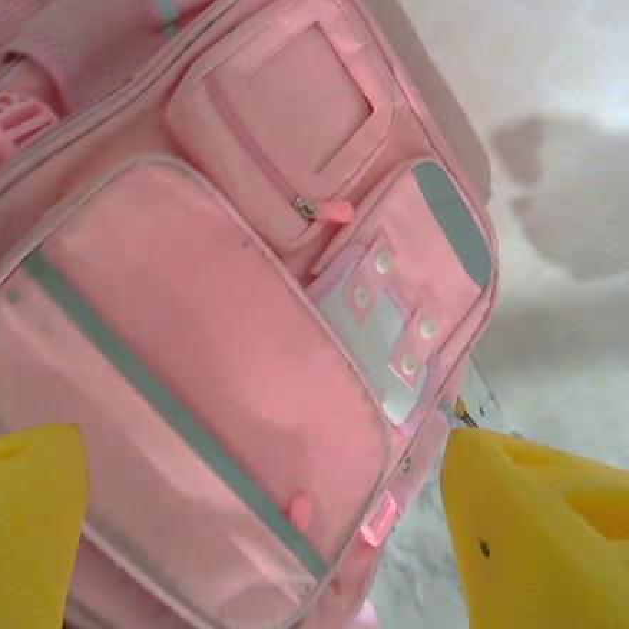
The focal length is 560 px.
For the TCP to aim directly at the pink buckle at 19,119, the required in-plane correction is 12 cm to the left and 1 cm up.
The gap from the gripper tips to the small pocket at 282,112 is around 26 cm.
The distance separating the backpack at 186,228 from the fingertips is 18 cm.
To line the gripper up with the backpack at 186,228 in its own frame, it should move 4 cm to the left and 3 cm down.
